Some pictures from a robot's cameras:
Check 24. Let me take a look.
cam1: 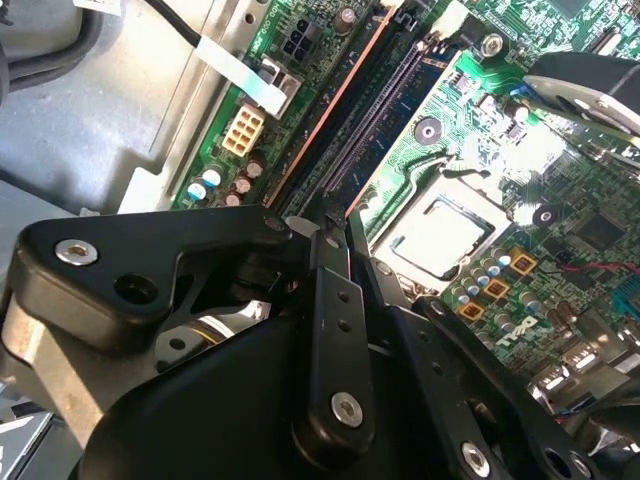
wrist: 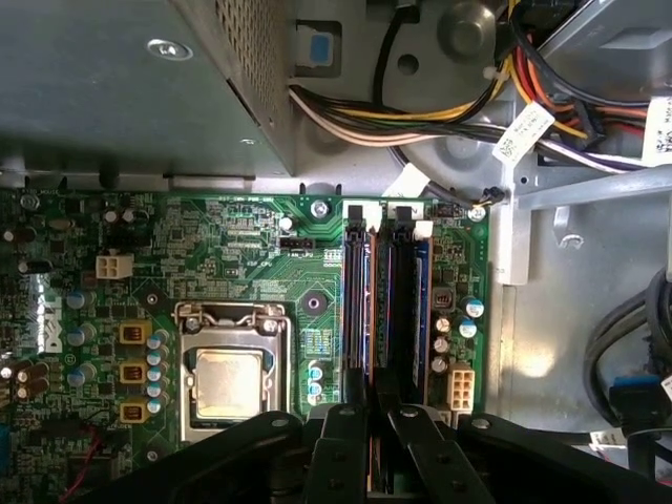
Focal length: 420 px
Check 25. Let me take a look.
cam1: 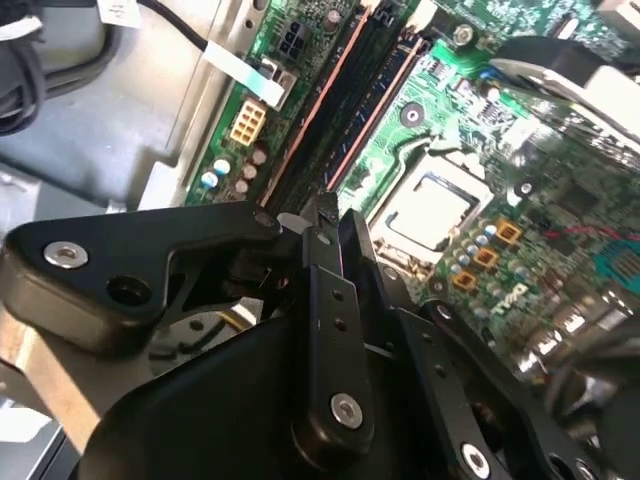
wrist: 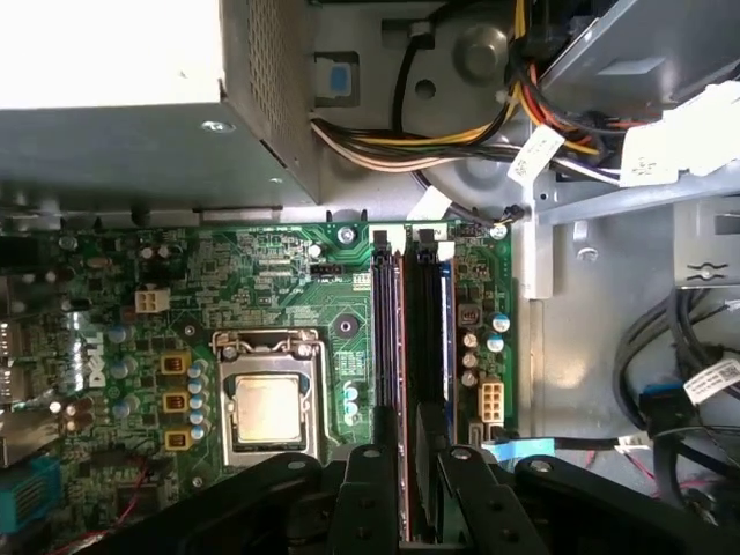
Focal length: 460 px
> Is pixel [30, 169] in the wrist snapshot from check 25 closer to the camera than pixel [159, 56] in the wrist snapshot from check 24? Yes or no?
No.
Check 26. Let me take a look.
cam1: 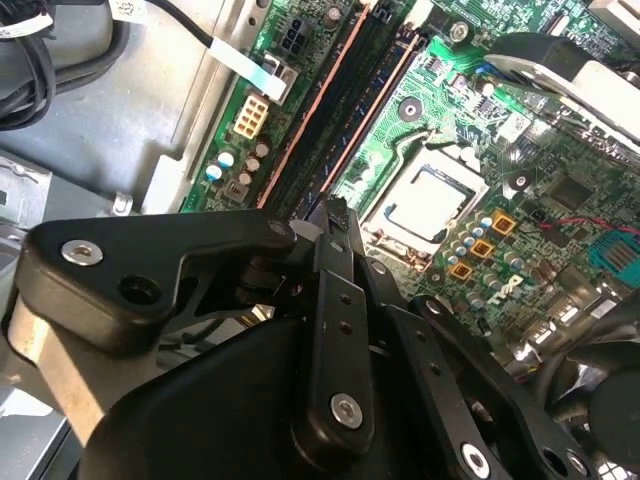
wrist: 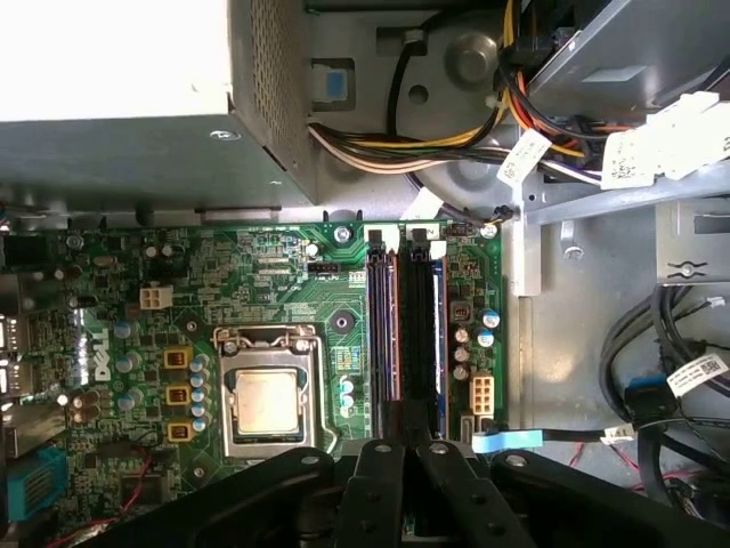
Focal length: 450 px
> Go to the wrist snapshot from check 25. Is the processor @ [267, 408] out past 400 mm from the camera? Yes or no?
No.
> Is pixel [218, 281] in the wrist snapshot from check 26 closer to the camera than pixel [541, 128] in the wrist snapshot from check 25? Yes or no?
No.
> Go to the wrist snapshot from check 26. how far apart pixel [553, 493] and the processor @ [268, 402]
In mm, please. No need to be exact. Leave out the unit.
154
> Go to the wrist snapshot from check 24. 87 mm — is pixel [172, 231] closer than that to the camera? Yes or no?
No.
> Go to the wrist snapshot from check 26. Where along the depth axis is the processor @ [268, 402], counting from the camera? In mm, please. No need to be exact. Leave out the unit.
222
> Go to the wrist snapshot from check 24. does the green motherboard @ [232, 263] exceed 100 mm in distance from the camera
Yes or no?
Yes.
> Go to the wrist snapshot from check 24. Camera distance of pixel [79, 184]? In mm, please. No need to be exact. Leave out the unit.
195
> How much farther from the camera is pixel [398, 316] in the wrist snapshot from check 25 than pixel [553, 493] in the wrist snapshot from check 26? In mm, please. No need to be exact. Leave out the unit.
107
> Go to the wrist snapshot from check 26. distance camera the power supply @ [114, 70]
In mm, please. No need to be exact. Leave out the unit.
79
